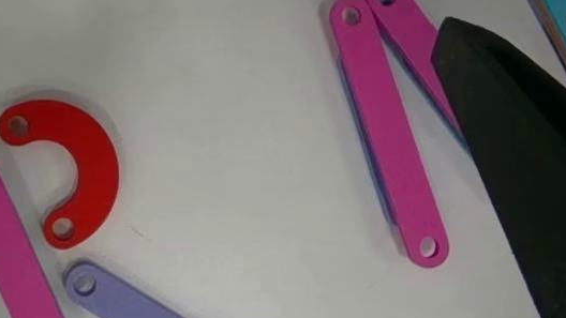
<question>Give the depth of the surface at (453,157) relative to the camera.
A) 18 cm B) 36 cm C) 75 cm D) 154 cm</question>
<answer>B</answer>
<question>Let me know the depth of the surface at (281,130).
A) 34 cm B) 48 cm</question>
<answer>A</answer>
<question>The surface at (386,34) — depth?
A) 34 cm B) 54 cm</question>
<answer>A</answer>
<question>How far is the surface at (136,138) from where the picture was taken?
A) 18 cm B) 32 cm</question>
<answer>B</answer>
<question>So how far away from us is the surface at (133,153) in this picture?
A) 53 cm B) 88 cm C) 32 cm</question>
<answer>C</answer>
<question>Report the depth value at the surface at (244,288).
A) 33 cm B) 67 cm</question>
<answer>A</answer>
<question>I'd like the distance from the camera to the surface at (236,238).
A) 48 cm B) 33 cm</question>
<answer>B</answer>
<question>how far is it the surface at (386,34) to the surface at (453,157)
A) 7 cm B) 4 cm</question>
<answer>A</answer>
